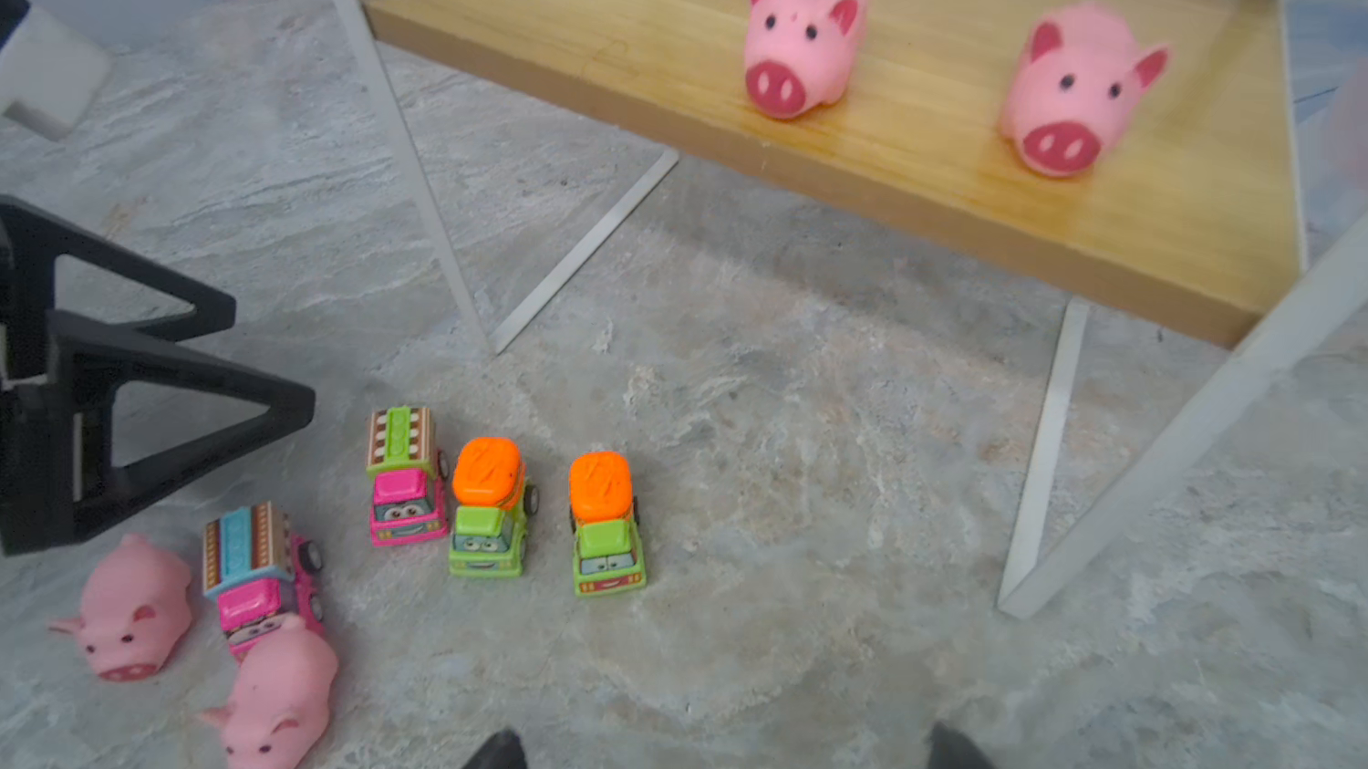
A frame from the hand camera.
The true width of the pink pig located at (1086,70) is 3.0 centimeters.
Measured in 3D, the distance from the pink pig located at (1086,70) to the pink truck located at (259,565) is 30.4 centimeters.
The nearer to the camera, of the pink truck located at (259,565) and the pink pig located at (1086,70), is the pink pig.
